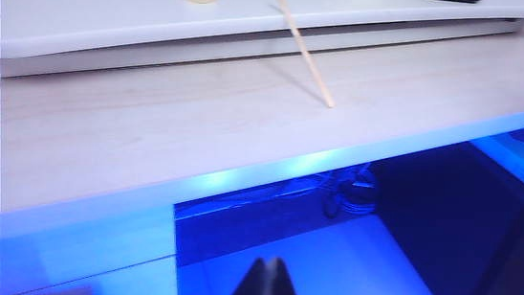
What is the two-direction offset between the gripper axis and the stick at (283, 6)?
1.2 in left, 2.7 in down
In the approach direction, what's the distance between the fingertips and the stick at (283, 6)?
about 16.4 in
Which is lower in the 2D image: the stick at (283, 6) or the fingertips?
the fingertips
